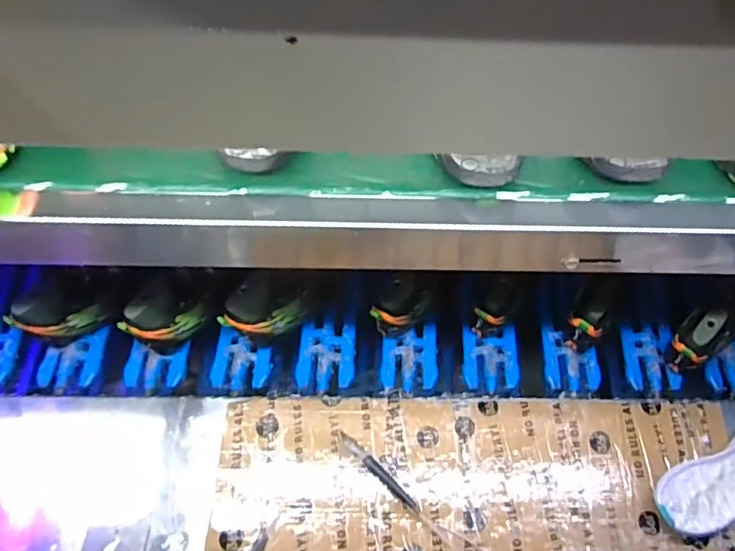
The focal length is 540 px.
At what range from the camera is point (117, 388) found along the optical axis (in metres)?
1.040

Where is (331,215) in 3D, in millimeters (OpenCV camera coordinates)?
(-34, -59, 583)

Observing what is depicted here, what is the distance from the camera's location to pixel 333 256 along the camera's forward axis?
40.38 inches

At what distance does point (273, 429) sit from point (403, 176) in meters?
0.474

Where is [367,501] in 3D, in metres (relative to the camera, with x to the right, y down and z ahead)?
(0.001, 0.339, 0.790)

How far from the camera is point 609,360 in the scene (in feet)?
3.689

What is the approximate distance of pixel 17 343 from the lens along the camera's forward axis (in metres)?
1.035

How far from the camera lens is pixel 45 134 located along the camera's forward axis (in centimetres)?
26.6

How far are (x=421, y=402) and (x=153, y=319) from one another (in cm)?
44.5

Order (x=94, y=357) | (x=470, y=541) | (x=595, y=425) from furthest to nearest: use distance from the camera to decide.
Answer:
(x=94, y=357) > (x=595, y=425) > (x=470, y=541)

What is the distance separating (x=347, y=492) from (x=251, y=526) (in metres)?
0.146

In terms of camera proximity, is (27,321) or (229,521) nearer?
(229,521)

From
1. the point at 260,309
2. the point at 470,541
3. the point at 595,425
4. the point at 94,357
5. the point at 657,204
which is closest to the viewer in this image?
the point at 657,204

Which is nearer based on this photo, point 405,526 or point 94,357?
point 405,526

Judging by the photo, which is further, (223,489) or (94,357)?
(94,357)

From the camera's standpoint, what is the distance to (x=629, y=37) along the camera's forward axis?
8.26 inches

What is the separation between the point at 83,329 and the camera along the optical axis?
3.305 feet

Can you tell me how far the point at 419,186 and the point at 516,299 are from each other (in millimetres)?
447

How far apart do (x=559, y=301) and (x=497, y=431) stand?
31.3 centimetres

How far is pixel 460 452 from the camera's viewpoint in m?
0.817

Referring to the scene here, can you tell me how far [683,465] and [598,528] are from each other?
6.51 inches

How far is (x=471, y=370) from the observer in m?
0.932

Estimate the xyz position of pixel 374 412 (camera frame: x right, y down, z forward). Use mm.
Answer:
(12, 221, 860)
